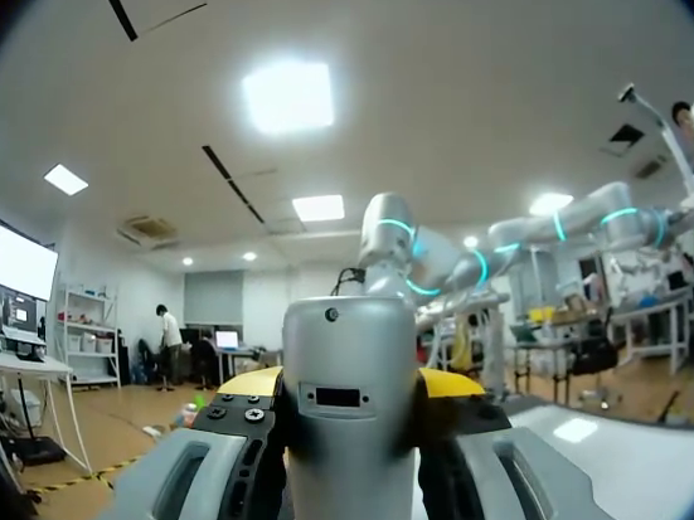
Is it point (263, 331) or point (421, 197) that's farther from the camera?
point (263, 331)
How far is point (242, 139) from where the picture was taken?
2.05m
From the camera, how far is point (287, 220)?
3.71m
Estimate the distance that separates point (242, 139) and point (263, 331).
3.58m
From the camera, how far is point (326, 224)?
3.96m
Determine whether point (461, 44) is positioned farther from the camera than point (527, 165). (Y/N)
N
